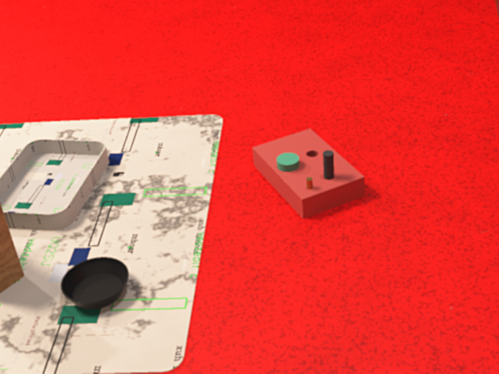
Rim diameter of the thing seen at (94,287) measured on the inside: 6.4 cm
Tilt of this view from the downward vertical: 55 degrees
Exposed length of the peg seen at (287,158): 1.0 cm
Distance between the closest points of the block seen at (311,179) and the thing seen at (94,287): 19.9 cm
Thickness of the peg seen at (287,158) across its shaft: 2.6 cm
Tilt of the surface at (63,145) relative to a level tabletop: 90 degrees
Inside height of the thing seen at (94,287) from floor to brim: 1.5 cm
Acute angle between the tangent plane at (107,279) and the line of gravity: 90 degrees
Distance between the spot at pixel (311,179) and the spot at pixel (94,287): 25.6 cm
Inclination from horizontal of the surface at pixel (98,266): 63 degrees
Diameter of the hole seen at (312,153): 1.5 cm
